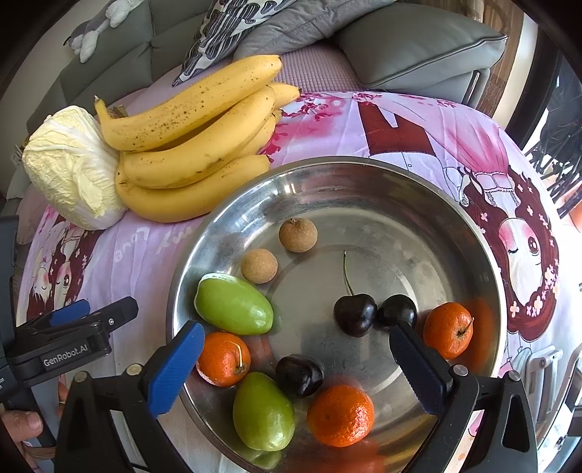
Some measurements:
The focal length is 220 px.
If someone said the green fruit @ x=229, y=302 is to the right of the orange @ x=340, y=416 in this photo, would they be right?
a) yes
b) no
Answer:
b
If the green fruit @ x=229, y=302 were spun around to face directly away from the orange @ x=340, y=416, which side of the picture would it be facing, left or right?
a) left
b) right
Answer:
a
